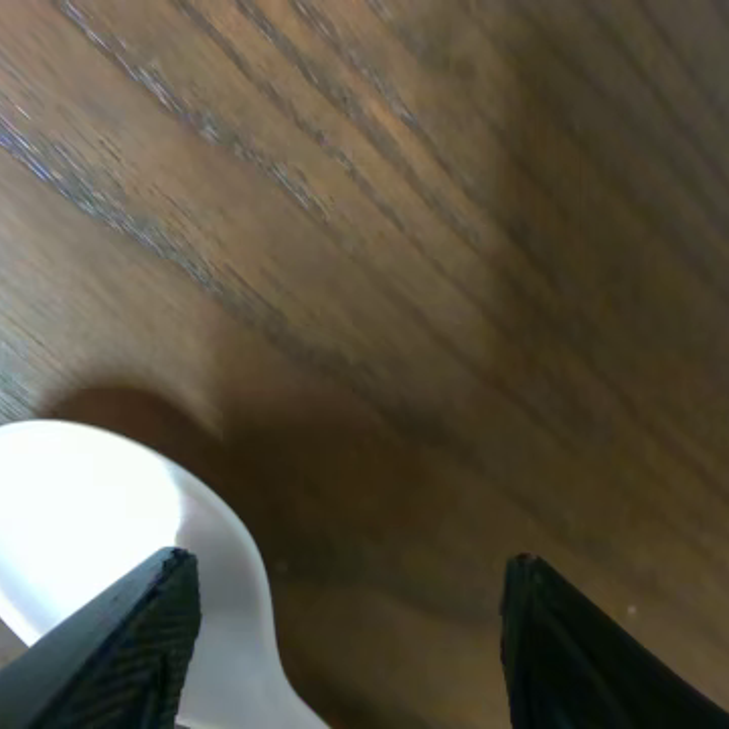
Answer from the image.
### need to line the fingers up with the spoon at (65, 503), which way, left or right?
Left.

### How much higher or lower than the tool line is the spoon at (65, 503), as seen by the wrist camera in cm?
Up by 1.4 cm.

